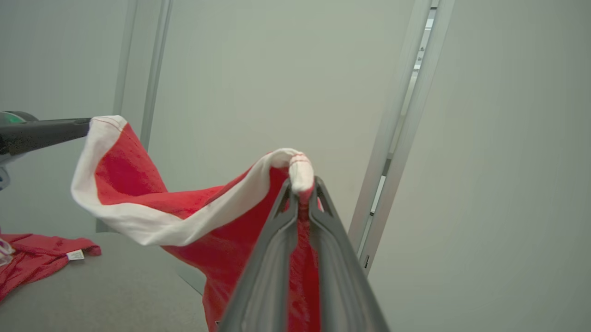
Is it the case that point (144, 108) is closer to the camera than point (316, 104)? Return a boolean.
false
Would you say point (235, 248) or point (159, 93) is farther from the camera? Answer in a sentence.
Point (159, 93) is more distant.
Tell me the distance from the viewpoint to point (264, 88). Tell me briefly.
67.4 cm from the camera.
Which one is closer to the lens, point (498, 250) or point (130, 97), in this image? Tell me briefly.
Point (498, 250), by the look of it.
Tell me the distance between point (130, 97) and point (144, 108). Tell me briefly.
Estimated: 9.2 cm.
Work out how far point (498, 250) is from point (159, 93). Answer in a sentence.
It's about 118.1 cm.
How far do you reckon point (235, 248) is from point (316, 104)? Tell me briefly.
Just about 49.6 cm.
